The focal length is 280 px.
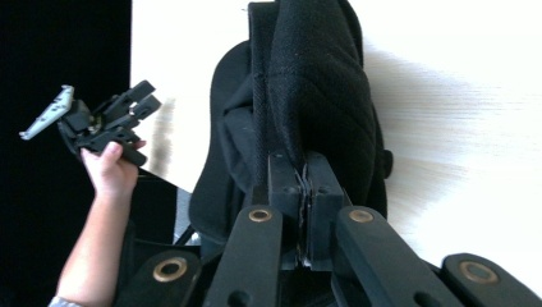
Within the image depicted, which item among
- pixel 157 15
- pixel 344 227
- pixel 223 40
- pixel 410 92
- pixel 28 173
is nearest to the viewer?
pixel 344 227

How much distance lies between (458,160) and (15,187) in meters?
1.37

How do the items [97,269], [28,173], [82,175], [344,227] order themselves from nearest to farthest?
1. [344,227]
2. [97,269]
3. [28,173]
4. [82,175]

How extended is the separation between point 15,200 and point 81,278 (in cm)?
86.1

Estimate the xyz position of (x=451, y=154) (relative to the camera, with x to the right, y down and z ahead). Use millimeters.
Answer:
(126, 1, 193)

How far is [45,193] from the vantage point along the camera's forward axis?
1.09 m

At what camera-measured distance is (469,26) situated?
0.18m

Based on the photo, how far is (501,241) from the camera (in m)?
0.17

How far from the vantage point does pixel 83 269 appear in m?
0.46

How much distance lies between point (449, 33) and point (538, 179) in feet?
0.35

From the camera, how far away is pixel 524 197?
0.17 meters

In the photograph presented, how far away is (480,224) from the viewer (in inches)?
7.20

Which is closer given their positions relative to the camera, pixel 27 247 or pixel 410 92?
pixel 410 92

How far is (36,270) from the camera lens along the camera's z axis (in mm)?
1133

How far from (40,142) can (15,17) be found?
434 millimetres

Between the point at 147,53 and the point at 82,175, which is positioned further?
the point at 82,175

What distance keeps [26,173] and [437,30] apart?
4.419ft

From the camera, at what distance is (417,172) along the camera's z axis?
0.21 metres

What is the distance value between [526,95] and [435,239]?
0.360 ft

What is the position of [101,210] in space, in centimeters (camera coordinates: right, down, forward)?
(-27.9, 9.5, 45.6)

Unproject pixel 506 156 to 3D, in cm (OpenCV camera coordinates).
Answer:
(14.7, 0.2, 17.2)

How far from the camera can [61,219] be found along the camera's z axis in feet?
3.79

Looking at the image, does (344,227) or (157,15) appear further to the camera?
(157,15)
